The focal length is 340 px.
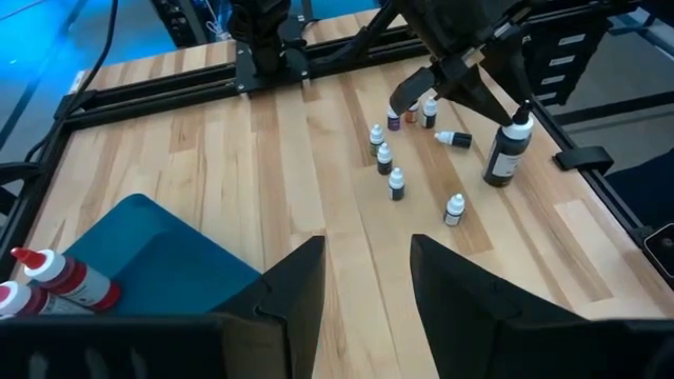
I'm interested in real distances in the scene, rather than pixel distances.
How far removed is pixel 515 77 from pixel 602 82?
1.830m

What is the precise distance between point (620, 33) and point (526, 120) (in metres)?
2.242

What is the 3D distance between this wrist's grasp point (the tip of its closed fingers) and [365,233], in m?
0.296

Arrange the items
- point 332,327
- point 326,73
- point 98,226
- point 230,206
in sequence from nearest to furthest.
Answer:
point 332,327 < point 98,226 < point 230,206 < point 326,73

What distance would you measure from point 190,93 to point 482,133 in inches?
18.66

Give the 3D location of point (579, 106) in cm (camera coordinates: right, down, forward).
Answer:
(115.0, -41.0, 161.4)

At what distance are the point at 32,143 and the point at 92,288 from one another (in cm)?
225.3

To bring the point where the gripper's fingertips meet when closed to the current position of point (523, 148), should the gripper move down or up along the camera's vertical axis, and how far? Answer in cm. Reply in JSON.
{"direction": "up", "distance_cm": 6.6}

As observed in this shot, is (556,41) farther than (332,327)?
Yes

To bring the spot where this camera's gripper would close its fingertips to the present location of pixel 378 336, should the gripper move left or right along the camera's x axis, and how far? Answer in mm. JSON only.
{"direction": "right", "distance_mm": 29}

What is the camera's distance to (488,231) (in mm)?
386

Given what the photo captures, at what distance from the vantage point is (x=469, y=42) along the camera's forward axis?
320mm

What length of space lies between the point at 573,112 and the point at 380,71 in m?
1.475

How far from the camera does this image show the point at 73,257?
0.340 meters

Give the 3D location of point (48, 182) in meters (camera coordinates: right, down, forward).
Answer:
(-0.440, -0.015, 0.512)

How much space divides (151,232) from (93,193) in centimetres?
14.7

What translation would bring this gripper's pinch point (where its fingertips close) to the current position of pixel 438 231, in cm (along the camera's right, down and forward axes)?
(10.5, 2.5, 28.4)

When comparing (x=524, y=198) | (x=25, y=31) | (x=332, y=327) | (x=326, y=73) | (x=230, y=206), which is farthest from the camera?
(x=25, y=31)

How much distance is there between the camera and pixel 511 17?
332 mm

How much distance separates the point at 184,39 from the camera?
2.016 m

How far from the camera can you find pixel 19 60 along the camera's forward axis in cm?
253.1

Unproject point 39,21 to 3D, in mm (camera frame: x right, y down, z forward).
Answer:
(-2542, -1452, 2872)

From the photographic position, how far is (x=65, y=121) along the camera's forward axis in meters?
0.570

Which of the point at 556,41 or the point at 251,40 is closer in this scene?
the point at 251,40

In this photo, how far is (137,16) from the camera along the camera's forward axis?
266.0 cm

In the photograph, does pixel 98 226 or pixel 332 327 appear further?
pixel 98 226

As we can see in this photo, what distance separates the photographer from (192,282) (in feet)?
1.281
